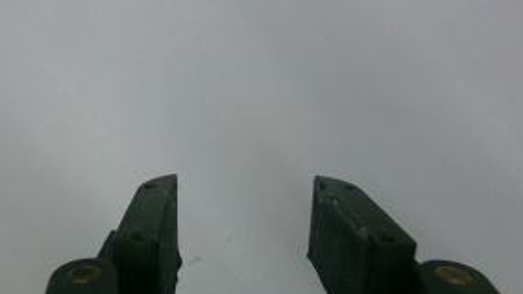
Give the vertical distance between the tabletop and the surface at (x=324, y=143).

About 0.0 cm.

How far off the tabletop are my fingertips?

About 7.4 cm.

